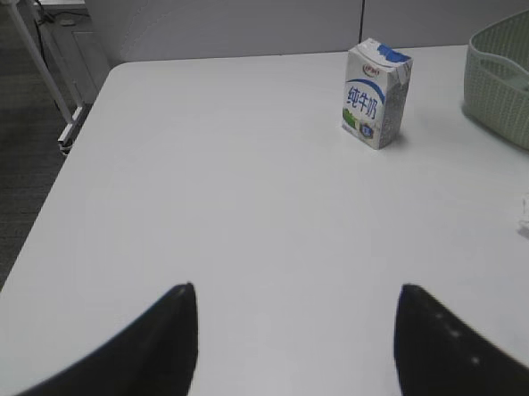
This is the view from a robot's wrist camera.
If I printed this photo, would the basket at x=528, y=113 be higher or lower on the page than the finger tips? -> higher
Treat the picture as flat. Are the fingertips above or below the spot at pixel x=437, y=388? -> above
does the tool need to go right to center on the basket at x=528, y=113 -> yes
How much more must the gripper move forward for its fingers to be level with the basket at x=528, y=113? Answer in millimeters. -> 371 mm
